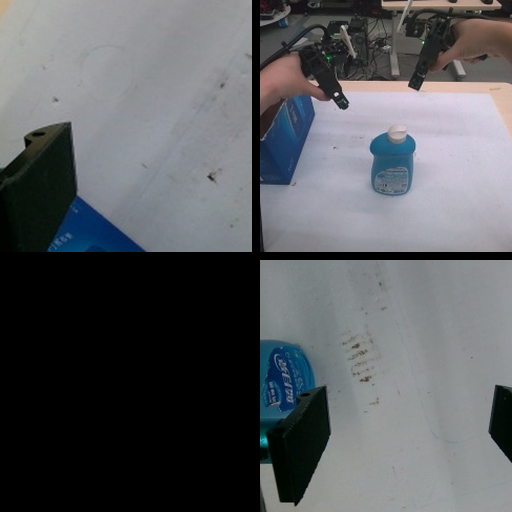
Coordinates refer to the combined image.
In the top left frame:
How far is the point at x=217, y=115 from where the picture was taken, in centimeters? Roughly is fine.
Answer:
26 centimeters.
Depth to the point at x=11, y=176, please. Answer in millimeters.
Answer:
74 millimeters.
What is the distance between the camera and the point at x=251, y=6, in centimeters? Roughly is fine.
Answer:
25 centimeters.
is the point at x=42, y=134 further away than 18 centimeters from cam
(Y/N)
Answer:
N.
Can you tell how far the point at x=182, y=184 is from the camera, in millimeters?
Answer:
267 millimeters.
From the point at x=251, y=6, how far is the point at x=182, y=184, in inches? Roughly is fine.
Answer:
6 inches.
